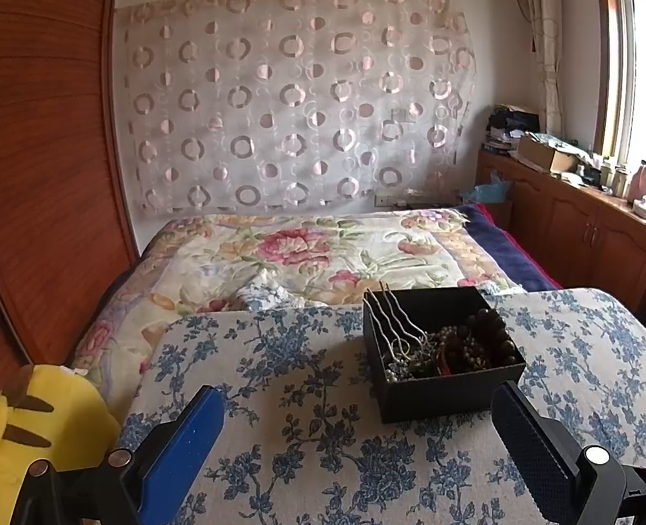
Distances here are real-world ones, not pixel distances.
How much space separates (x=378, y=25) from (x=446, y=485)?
2.243 m

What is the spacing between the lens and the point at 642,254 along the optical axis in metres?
0.894

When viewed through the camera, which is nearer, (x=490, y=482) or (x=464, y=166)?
(x=490, y=482)

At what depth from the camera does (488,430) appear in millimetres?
242

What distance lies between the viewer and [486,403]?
258 millimetres

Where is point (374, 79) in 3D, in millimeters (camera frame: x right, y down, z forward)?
(289, -1154, 1856)

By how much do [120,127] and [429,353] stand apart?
229.1cm

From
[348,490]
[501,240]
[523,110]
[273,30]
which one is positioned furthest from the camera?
[523,110]

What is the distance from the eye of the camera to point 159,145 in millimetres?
1893

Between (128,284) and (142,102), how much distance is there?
1459 millimetres

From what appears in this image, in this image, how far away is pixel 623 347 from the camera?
29.8cm

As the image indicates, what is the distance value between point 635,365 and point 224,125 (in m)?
2.157

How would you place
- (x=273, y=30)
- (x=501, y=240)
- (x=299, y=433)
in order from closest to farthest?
(x=299, y=433)
(x=501, y=240)
(x=273, y=30)

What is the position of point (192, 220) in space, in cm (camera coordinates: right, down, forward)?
(-58.1, -19.3, 140.8)

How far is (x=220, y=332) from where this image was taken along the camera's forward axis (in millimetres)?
388

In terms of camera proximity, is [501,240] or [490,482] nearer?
[490,482]

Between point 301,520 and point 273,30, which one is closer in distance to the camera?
point 301,520

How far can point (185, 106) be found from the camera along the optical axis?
1808 mm

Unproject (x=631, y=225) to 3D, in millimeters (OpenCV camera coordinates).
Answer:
(1265, -196, 947)

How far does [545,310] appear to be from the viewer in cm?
38.4

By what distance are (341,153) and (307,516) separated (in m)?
2.082

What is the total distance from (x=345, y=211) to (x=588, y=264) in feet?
5.048

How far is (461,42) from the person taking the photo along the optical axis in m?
1.748
